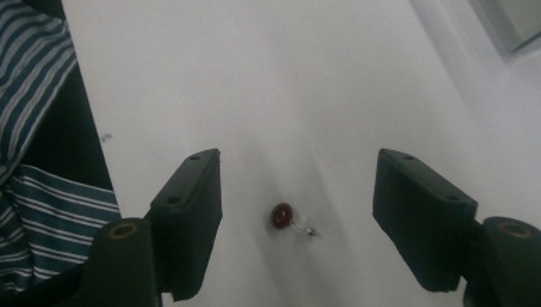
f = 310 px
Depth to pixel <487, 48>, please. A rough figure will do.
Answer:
approx. 0.15 m
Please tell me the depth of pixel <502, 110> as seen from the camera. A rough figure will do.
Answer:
approx. 0.14 m
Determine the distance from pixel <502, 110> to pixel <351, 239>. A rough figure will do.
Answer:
approx. 0.09 m
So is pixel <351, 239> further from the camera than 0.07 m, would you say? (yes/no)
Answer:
yes
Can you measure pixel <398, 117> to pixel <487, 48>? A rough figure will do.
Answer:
approx. 0.06 m
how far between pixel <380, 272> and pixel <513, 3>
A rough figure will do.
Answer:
approx. 0.12 m
